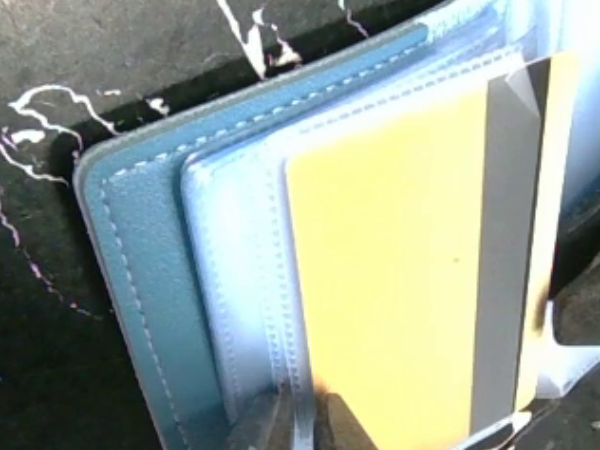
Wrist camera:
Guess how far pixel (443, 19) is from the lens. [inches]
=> approx. 5.3 inches
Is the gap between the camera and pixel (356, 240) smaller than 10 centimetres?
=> nope
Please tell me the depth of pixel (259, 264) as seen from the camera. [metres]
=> approx. 0.128 metres
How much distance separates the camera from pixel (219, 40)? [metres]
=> approx. 0.117 metres
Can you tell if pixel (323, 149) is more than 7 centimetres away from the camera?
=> yep
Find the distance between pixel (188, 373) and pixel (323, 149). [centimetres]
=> approx. 4.2 centimetres
